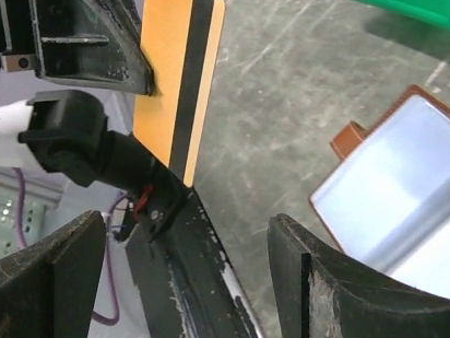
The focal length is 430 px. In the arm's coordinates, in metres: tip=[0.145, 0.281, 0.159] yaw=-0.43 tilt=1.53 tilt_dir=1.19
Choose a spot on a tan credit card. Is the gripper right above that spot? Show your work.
Tan credit card: pixel (184, 16)
Where the gripper would land: (422, 300)
Error right in the image ≈ 0.018 m (measured parallel to the ground, though from here the point appears left of the landing spot)
Error up in the image ≈ 0.078 m
Image right, in the arm's axes = (cos(yaw), sin(yaw)) = (cos(-0.43), sin(-0.43)) = (0.909, -0.417)
Image up, in the arm's axes = (-sin(yaw), cos(yaw)) = (0.417, 0.909)
Move = error right × image right + error up × image up = 0.018 × (0.909, -0.417) + 0.078 × (0.417, 0.909) = (0.049, 0.063) m
New position = tip + move = (0.145, 0.281) + (0.049, 0.063) = (0.194, 0.344) m
Distance to move = √(0.049² + 0.063²) = 0.080 m
Lined up (within 0.02 m)? 0.080 ≥ 0.02, so no
